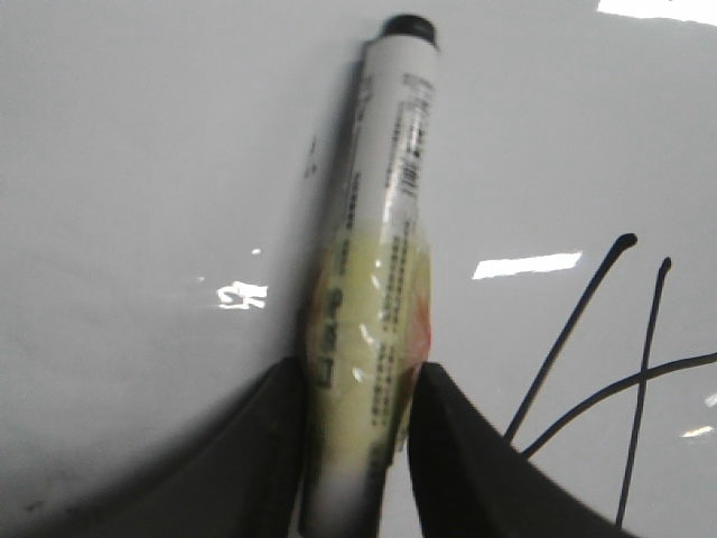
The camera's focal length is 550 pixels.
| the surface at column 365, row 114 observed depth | 4.4 in. |
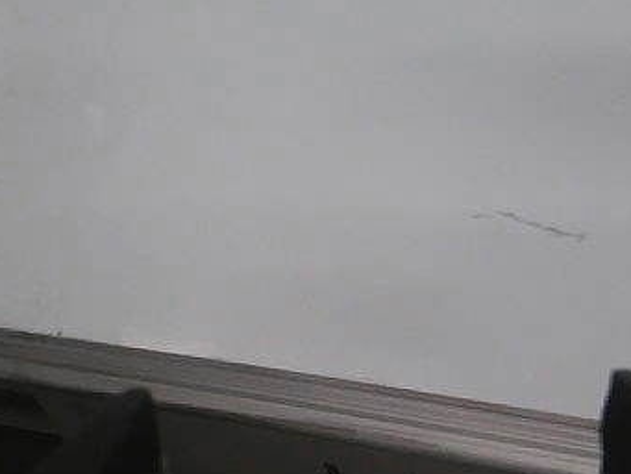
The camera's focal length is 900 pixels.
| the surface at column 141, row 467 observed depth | 4.2 in. |
